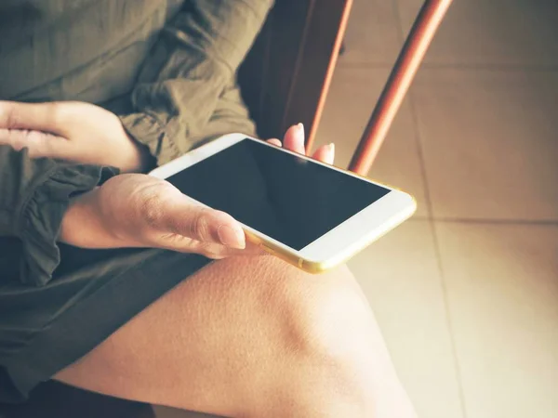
<question>how far away is the smartphone at (289, 199) from the surface at (48, 39)
I need it in cm. Answer in JSON.</question>
<answer>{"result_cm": 18.3}</answer>
<question>Check: the smartphone at (289, 199) nearer than 90 cm to camera? Answer in JSON.</question>
<answer>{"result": true}</answer>
<question>depth from camera for the surface at (368, 350)
I need it in cm. Answer in JSON.</question>
<answer>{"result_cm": 51.1}</answer>
